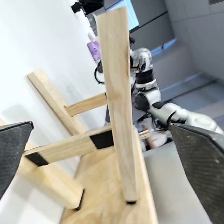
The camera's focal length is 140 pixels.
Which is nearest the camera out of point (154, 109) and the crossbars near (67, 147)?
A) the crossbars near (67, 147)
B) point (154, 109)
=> A
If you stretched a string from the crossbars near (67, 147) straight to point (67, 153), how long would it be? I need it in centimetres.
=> 1.0 centimeters.
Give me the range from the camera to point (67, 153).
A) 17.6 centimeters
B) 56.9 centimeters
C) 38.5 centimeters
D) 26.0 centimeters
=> A
